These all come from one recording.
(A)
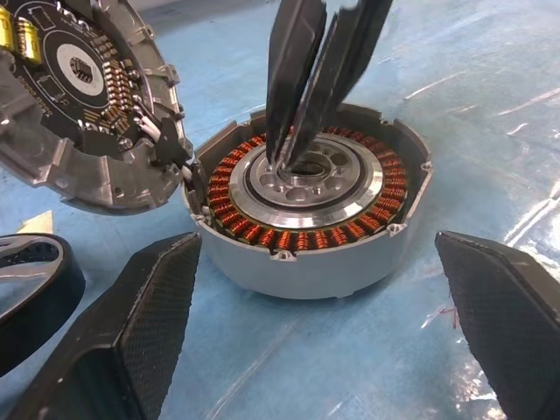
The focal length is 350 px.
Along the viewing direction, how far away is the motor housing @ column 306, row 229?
0.123 metres.

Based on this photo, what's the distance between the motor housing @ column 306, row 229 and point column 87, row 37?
0.097 metres.

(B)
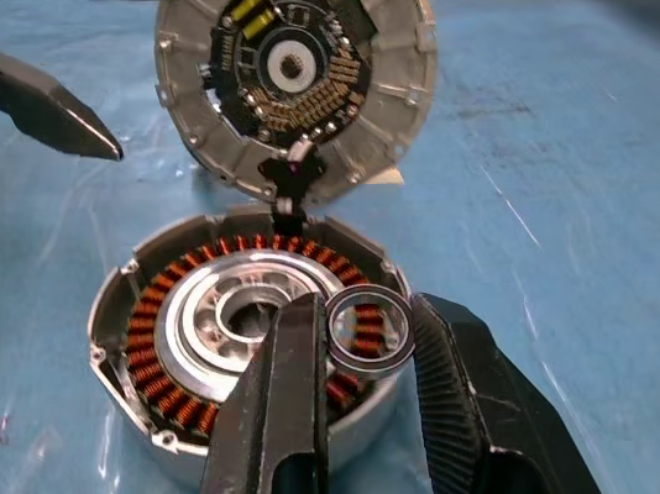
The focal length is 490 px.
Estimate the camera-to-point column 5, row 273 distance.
0.200 metres.

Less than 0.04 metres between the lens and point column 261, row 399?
No.

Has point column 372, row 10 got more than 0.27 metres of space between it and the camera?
No.

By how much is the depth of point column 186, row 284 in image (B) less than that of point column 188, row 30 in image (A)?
0.294 metres.

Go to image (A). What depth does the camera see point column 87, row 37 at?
0.111 metres.

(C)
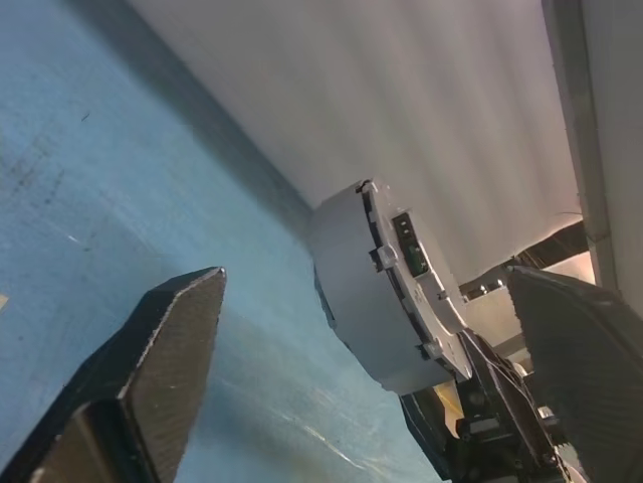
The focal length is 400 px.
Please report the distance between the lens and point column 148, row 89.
0.398 metres.

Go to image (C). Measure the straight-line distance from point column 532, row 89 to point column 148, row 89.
0.546 metres.

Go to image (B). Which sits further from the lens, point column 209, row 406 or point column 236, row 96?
Point column 236, row 96.

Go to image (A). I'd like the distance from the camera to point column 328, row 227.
0.123 metres.

